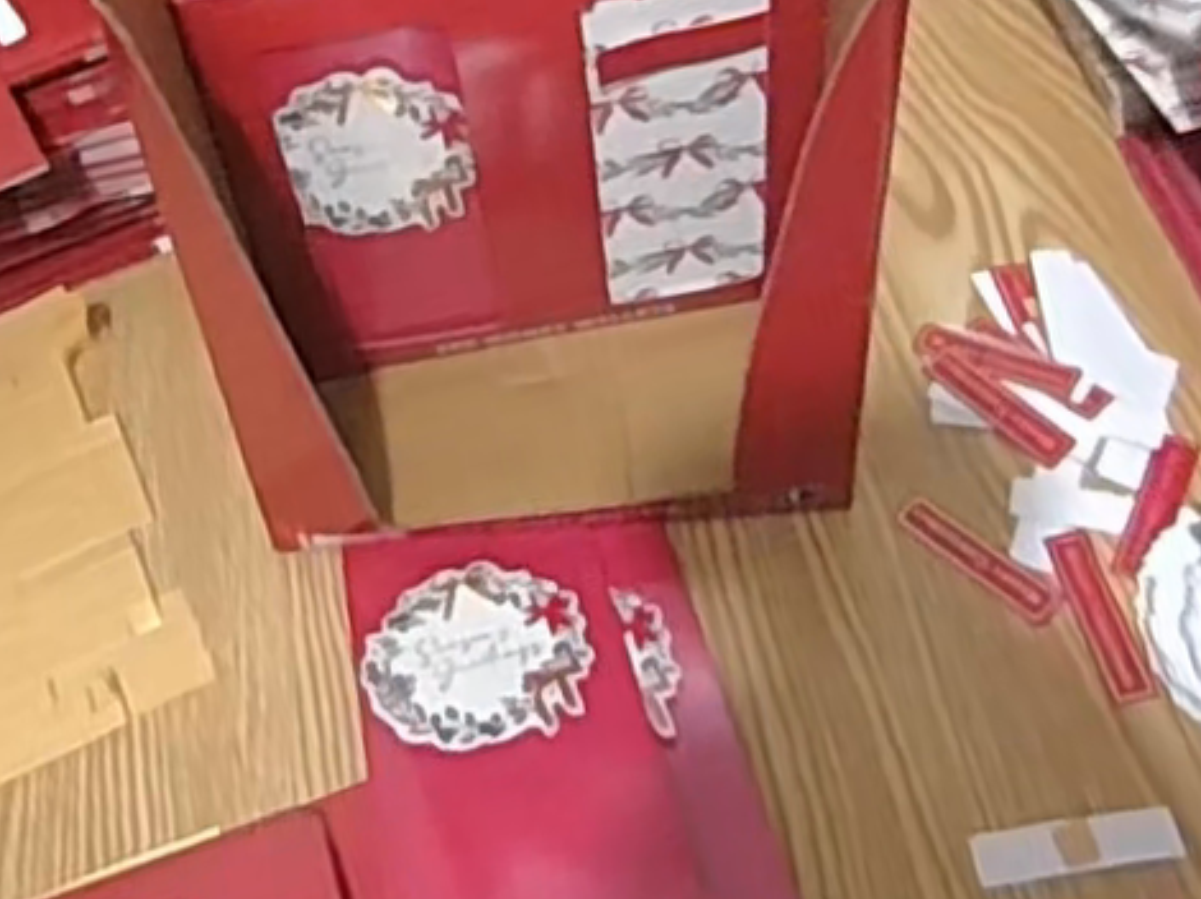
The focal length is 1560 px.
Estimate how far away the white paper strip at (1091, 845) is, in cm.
44.8
